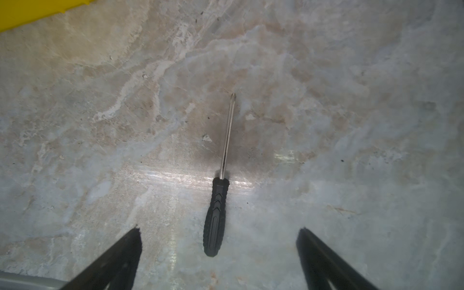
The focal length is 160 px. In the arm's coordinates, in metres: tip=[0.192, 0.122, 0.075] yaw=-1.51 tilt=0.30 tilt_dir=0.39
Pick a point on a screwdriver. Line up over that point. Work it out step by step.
Screwdriver: pixel (215, 221)
Spot straight below the gripper: (226, 191)
Gap right in the image: about -0.011 m
Gap up in the image: about -0.026 m
Image right, in the arm's axes = (cos(yaw), sin(yaw)) = (cos(-1.51), sin(-1.51)) = (0.061, -0.998)
Image up, in the arm's axes = (-sin(yaw), cos(yaw)) = (0.998, 0.061)
Move = gap right * image right + gap up * image up = -0.011 * (0.061, -0.998) + (-0.026) * (0.998, 0.061) = (-0.027, 0.009) m
Target = tip + move = (0.192, 0.122) + (-0.027, 0.009) = (0.165, 0.131) m
Length of the move = sqrt((-0.027)^2 + 0.009^2) = 0.028 m
Lined up to begin with (within 0.02 m)? 0.028 >= 0.02, so no
